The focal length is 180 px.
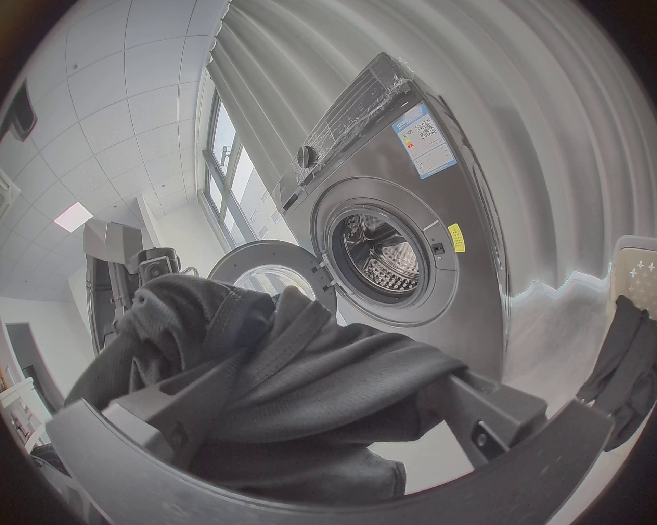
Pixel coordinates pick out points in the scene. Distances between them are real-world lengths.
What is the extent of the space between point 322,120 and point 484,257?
0.433 metres

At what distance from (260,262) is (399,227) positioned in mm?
412

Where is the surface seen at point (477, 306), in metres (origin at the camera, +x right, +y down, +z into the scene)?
(0.308, 0.091, 0.297)

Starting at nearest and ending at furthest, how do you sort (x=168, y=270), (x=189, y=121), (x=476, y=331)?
(x=168, y=270)
(x=476, y=331)
(x=189, y=121)

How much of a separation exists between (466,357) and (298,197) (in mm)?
674

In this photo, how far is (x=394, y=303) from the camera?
516 millimetres

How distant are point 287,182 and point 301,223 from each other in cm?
14.5

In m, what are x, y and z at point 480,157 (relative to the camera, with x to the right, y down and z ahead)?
(0.490, -0.340, 0.414)

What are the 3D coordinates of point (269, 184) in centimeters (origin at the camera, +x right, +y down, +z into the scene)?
(-46.1, -59.5, 125.8)

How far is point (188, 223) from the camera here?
3.239 meters

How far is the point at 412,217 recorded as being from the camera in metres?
0.328

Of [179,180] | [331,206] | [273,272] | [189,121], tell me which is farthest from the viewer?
[179,180]

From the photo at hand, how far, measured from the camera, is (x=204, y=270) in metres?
3.307

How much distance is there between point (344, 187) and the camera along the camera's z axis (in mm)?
401

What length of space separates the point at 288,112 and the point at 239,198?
200.3 cm

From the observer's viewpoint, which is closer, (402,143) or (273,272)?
(402,143)

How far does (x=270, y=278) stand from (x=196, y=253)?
380.0 centimetres

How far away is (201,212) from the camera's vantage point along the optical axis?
3439 millimetres

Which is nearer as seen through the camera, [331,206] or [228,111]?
[331,206]

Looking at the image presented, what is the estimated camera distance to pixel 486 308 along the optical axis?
0.933ft

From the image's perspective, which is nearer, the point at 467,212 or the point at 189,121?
the point at 467,212

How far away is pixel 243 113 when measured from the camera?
103.1cm

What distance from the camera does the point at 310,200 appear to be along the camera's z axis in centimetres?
50.7
